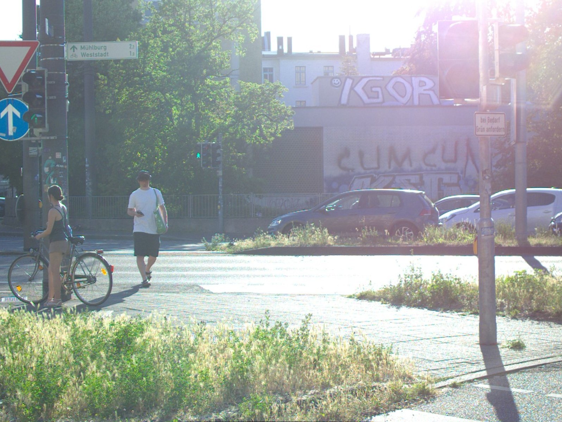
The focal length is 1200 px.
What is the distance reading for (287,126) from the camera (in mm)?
46090

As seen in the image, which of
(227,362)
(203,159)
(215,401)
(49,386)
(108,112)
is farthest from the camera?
(108,112)

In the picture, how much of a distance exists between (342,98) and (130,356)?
4659cm

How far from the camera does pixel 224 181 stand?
43.2 m

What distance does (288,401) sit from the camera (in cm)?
824

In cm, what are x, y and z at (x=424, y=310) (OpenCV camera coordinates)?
(180, 124, 1510)

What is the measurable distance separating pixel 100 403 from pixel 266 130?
43.2 meters

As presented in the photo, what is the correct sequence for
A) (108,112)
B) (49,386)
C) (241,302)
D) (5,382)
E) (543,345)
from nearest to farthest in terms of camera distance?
(49,386) < (5,382) < (543,345) < (241,302) < (108,112)

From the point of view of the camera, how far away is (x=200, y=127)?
42755 mm

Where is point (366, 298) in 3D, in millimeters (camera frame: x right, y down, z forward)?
(1197, 1211, 16824)

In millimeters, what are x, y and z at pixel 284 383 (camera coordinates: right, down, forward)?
(23, 1221, 8586)

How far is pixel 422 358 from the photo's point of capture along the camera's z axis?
10881 mm

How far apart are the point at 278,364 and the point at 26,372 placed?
1.89 metres

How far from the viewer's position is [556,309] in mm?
13907

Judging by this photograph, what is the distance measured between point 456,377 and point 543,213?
72.7ft

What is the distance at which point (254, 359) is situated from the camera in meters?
8.64

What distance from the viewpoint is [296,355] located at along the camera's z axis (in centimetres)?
901

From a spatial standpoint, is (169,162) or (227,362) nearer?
(227,362)

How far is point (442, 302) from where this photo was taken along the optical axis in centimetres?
1542

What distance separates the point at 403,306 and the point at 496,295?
4.20 ft

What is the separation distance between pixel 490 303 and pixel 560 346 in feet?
10.4

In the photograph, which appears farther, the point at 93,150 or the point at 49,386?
the point at 93,150

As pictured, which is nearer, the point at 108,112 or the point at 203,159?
the point at 203,159
